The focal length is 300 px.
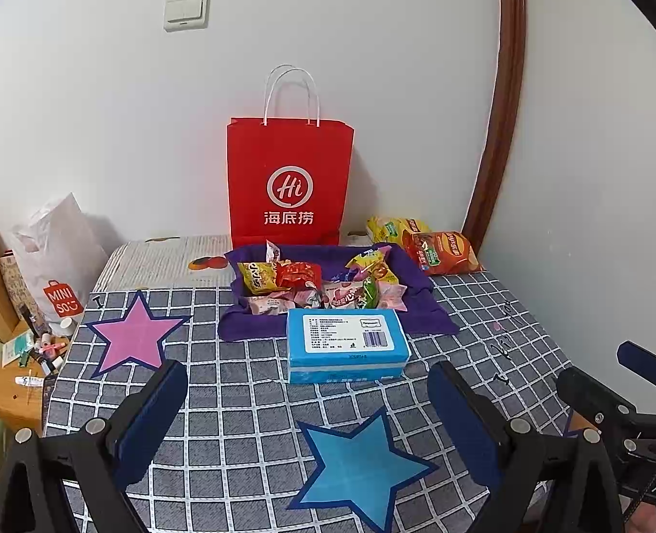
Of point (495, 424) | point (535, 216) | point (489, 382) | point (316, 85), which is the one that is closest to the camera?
point (495, 424)

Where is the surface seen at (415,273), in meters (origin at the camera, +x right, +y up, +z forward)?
(0.171, -0.012, 0.565)

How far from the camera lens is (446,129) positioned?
677 millimetres

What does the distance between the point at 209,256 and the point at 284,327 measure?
274 mm

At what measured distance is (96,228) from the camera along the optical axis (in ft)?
1.83

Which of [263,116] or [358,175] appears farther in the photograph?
[358,175]

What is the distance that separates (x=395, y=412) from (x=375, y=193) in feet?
1.76

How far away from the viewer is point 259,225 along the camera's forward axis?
568 millimetres

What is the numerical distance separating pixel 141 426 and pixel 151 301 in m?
0.45

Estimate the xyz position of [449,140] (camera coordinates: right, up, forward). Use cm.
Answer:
(33.0, 33.8, 69.8)

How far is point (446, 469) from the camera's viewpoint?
0.897 ft

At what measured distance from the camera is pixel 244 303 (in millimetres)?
426

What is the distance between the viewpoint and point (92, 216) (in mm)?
538

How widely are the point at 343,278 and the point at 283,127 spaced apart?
11.23 inches

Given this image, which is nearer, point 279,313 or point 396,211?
point 279,313

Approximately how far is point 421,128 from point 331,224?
35.1 cm

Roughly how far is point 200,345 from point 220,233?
1.137 feet

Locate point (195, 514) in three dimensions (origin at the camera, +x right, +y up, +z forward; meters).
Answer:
(-0.128, -0.248, 0.196)

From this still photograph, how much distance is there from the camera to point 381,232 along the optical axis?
681 millimetres

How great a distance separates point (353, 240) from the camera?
0.72 m

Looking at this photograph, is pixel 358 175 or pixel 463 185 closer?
pixel 358 175

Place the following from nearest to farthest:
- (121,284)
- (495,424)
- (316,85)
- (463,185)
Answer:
1. (495,424)
2. (121,284)
3. (316,85)
4. (463,185)

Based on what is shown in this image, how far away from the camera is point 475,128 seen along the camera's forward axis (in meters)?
0.69
